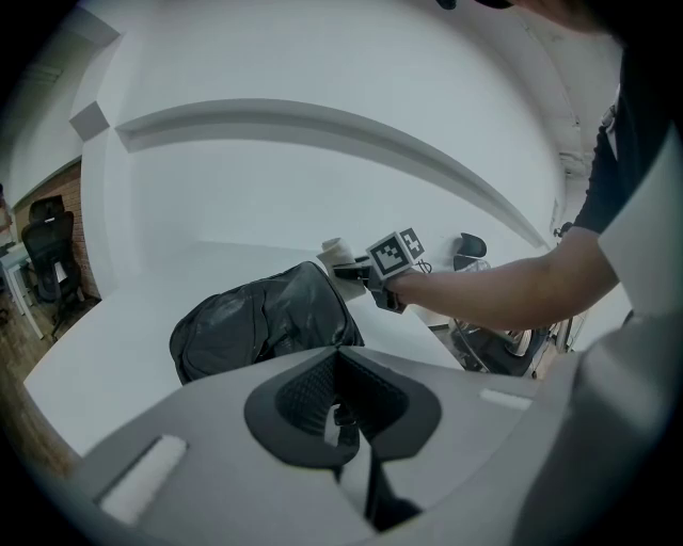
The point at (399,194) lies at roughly ninety centimetres from the camera.
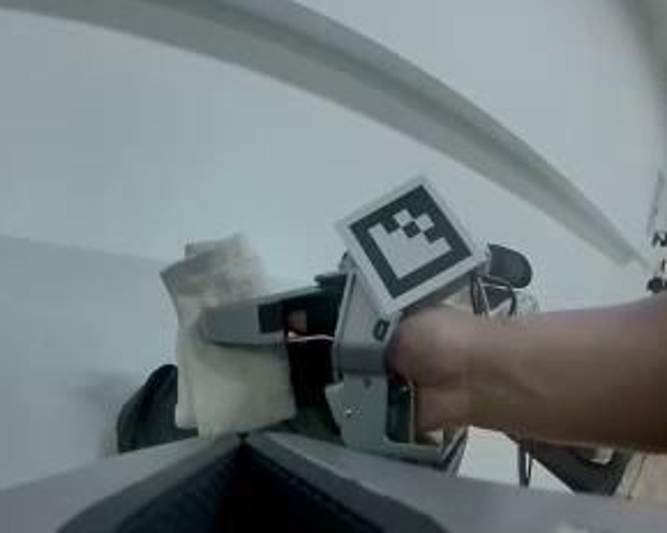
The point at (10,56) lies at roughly fifty-two centimetres from the camera.
